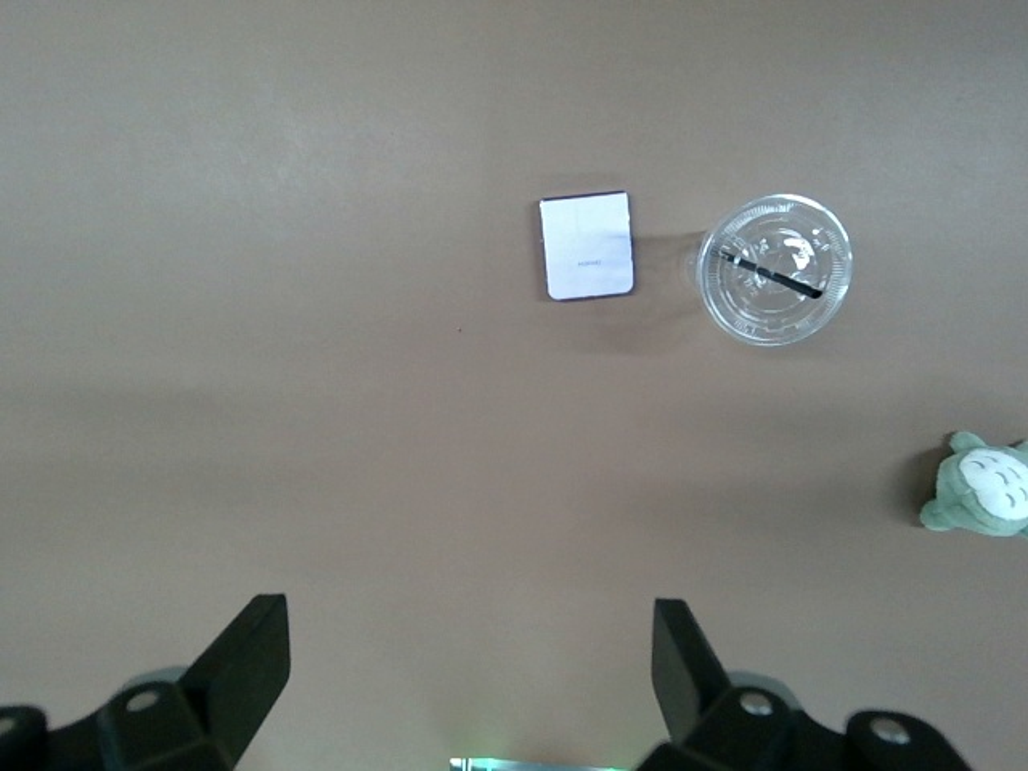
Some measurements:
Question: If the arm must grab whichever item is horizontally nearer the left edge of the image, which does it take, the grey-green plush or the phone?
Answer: The phone

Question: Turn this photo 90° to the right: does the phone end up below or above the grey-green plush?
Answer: Above

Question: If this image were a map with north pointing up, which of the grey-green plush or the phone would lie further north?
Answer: The phone

